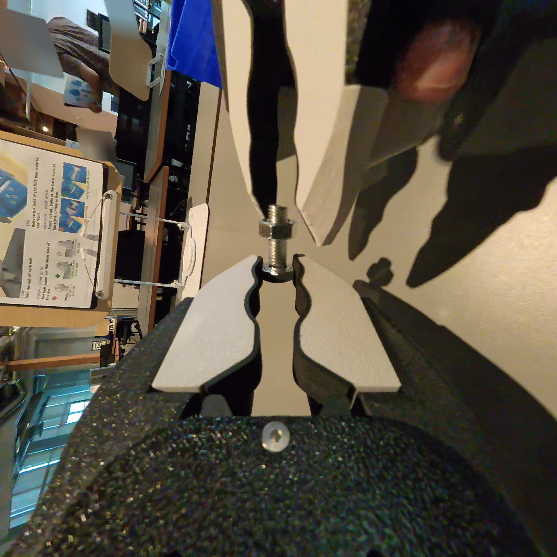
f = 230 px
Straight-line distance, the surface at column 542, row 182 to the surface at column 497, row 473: 12.9cm.
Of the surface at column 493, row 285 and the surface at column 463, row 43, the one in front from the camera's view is the surface at column 463, row 43.
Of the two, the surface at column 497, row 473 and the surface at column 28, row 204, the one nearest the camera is the surface at column 497, row 473.
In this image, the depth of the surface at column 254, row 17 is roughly 8.5cm.
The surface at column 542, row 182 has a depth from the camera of 10.0cm.
